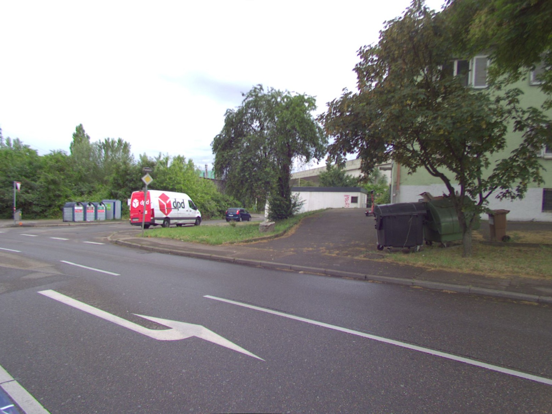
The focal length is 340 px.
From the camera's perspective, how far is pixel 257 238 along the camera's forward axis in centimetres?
1354

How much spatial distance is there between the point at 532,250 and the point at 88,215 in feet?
99.9

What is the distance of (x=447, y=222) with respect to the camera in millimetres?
10081

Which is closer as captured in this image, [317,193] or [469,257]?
[469,257]

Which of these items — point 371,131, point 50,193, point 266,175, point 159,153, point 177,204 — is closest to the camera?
point 371,131

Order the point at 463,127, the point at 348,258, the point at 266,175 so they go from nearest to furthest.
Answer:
the point at 463,127
the point at 348,258
the point at 266,175

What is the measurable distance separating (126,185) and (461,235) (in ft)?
111

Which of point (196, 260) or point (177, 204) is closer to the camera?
point (196, 260)

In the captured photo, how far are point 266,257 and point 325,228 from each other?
538cm

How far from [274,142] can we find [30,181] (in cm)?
3179

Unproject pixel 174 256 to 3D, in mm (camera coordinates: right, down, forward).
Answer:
(-3450, 1647, 11490)

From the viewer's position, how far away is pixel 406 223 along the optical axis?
10131 millimetres

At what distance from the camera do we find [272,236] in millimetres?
13577

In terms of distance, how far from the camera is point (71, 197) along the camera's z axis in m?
34.6

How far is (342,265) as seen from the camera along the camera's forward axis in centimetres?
896

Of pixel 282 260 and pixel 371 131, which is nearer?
pixel 371 131

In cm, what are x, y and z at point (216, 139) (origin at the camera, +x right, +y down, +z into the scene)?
(-316, -345, 1795)

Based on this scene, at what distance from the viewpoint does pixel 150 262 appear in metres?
10.0

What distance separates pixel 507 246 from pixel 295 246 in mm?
6088

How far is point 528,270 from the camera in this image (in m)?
7.95

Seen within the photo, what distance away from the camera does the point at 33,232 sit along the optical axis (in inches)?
806

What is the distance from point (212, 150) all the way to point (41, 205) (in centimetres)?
2556

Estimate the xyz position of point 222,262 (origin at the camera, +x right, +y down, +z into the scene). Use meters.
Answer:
(-1.65, 1.63, 10.42)
